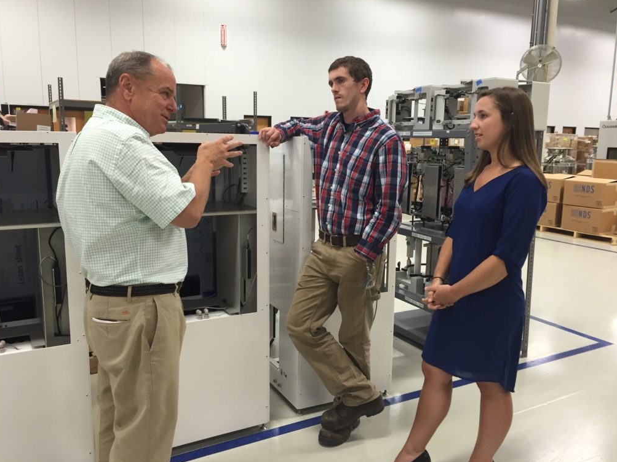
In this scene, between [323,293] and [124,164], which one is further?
[323,293]

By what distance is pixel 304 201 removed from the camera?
2.64 metres

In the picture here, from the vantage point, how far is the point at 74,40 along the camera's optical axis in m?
7.91

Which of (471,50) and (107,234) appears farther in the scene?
(471,50)

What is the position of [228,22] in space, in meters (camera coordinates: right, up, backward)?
(-1.48, 3.85, -9.11)

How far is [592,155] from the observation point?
37.2ft

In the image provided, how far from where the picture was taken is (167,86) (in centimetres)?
156

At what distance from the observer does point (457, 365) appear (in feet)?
6.34

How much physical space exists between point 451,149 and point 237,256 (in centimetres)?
202

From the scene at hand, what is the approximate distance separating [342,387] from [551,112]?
1407 centimetres

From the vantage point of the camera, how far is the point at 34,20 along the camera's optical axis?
7.59 m

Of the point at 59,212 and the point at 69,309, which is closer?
the point at 59,212

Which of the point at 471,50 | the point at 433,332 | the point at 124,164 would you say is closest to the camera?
the point at 124,164

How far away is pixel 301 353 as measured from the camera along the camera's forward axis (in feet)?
8.41

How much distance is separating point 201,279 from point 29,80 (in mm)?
6648

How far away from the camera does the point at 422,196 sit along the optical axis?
154 inches

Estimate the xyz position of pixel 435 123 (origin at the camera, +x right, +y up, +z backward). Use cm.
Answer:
(92, 78, -358)

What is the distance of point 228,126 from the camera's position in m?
2.49

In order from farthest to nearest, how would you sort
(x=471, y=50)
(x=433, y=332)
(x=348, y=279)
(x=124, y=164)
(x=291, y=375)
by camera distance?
(x=471, y=50), (x=291, y=375), (x=348, y=279), (x=433, y=332), (x=124, y=164)

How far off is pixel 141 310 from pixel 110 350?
18cm

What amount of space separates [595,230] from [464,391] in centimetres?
585

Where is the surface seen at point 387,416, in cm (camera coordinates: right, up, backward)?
(45, -105, -278)

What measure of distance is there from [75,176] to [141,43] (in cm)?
796
